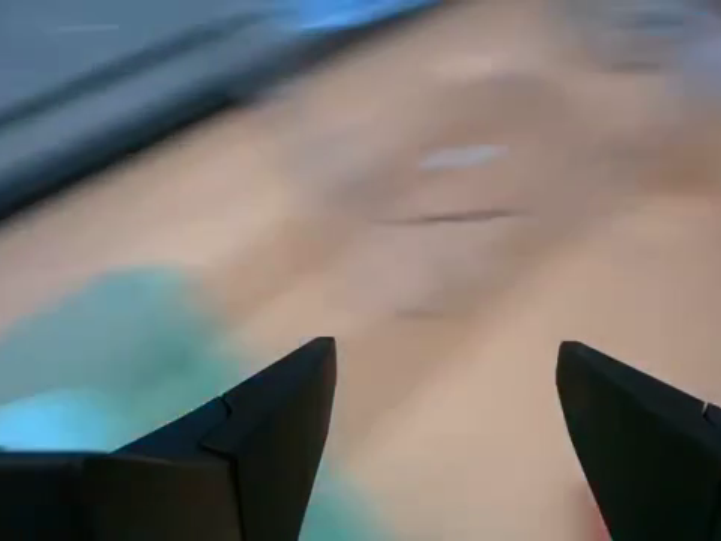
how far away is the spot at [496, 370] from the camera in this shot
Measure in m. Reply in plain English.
Approximately 0.273 m.
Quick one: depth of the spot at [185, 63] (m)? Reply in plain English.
Estimated at 0.380 m.
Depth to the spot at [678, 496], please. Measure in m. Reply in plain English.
The spot at [678, 496] sits about 0.063 m away.
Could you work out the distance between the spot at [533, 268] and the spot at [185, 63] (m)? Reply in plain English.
Best guess: 0.299 m.
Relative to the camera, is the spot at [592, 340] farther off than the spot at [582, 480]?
Yes
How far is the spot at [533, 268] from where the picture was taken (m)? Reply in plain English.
Roughly 0.312 m.
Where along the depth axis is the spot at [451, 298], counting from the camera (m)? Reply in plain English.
The depth is 0.297 m.
